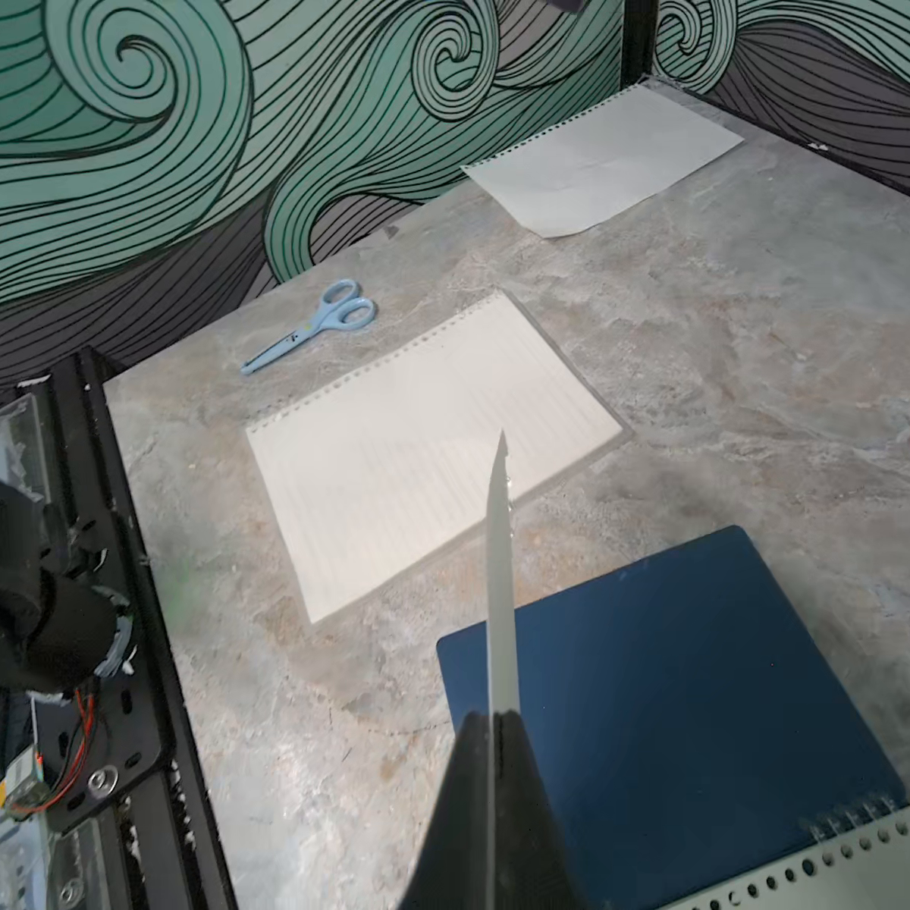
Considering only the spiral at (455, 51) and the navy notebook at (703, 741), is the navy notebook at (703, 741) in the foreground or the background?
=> the foreground
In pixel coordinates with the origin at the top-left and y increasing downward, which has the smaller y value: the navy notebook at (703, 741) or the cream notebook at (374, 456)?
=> the cream notebook
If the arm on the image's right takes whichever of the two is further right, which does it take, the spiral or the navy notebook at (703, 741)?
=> the navy notebook
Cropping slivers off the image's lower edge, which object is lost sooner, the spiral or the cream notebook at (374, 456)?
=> the cream notebook
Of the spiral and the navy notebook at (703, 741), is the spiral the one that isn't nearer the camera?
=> yes
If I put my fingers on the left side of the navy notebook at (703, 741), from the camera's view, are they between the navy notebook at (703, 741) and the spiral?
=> yes
